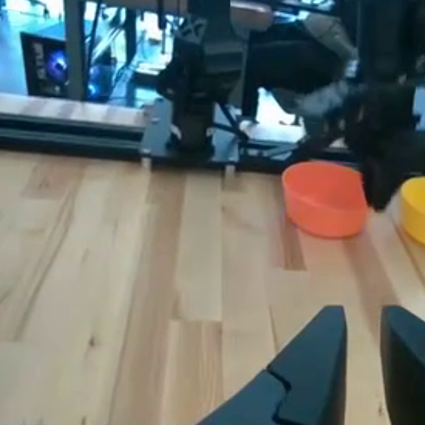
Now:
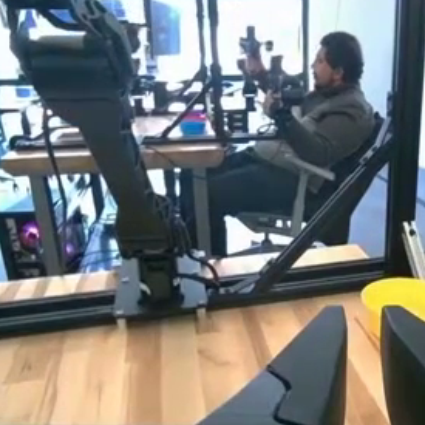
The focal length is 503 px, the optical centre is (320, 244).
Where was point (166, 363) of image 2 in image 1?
[187, 213]
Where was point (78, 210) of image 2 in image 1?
[107, 52]
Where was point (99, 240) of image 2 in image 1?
[126, 86]
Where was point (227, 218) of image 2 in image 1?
[261, 91]
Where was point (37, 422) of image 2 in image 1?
[50, 240]
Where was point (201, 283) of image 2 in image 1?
[236, 139]
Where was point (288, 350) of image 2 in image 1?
on the gripper
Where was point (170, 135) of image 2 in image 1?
out of view
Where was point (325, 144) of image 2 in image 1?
hidden
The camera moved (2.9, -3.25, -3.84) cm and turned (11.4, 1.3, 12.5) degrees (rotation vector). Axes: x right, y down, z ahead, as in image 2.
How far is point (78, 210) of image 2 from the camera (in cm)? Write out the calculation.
In image 1: (107, 52)
Lens distortion: small
With the camera's turn undone = (107, 52) rotated by (-11.4, -1.3, -12.5) degrees = (79, 207)
Shift in y = 207 − 210 = -3 px, too small to triangulate
Depth ≈ 297.7 cm
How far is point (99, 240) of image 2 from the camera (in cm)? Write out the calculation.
In image 1: (126, 86)
Lens distortion: small
With the camera's turn undone = (126, 86) rotated by (-11.4, -1.3, -12.5) degrees = (101, 234)
Shift in y = 234 − 240 = -6 px, too small to triangulate
Depth ≈ 298.5 cm
